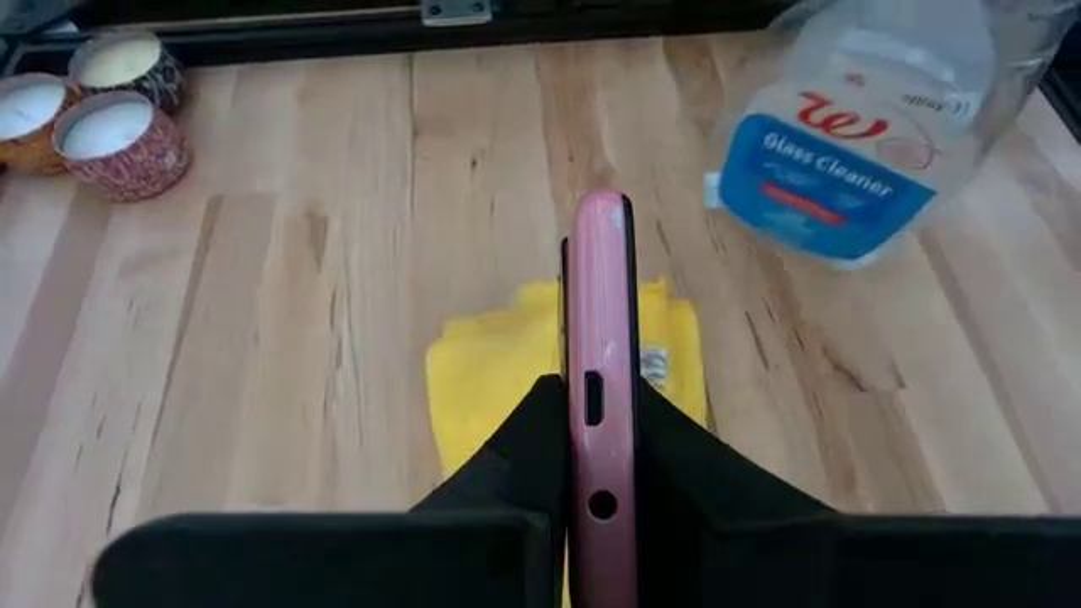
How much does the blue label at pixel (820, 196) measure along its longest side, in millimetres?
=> Approximately 92 millimetres
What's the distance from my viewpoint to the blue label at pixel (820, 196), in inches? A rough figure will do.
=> Approximately 11 inches
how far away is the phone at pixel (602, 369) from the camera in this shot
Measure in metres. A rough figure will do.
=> Approximately 0.08 metres
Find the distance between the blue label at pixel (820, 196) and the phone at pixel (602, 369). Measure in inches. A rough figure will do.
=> Approximately 10 inches
